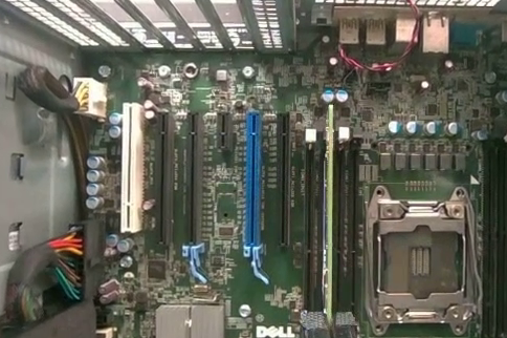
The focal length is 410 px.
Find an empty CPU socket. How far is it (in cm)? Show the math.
Location: (417, 255)
Edge pixels: (420, 202), (420, 322)
Size in pixels = 322 - 202 = 120 px
True size ≈ 8.3 cm
Distance = focal length * true size / size in pixels = 410 * 8.3 / 120 = 28.4 cm
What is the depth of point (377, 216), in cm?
28.5
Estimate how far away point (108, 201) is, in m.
0.284
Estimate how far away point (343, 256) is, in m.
0.284
